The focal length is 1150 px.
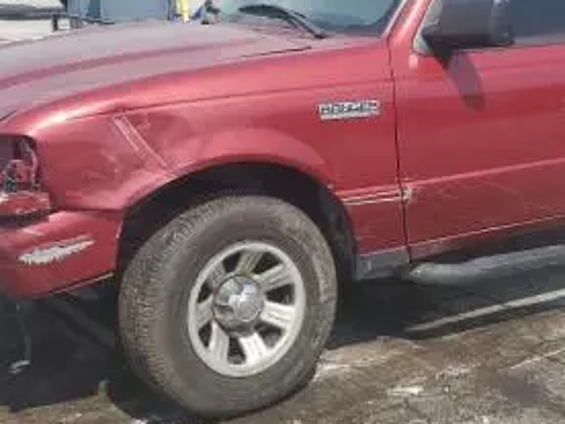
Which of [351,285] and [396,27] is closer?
[396,27]

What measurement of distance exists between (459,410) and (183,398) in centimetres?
104

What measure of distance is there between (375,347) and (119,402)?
1.14 meters

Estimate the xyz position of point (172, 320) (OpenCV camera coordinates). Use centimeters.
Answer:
(-38, 37, 407)

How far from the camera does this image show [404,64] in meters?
4.41

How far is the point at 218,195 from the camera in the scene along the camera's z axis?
14.0 feet

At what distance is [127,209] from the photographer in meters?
3.96

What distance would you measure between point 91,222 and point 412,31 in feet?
4.79

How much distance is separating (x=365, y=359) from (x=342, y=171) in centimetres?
96

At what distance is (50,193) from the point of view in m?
3.88

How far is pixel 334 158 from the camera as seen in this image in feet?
14.1

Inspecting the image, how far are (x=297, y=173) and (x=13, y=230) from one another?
3.48 feet

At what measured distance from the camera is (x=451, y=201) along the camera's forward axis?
182 inches

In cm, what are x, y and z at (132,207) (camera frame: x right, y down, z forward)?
(-51, -2, 399)

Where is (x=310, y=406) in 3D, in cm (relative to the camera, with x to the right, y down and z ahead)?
(11, 74, 444)

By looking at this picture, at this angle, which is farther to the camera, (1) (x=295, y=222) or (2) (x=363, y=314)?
(2) (x=363, y=314)

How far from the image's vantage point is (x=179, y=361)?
4105mm

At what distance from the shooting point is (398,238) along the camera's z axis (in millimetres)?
4562

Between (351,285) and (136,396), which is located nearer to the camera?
(136,396)

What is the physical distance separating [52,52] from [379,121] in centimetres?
131

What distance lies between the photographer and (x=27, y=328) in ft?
16.9
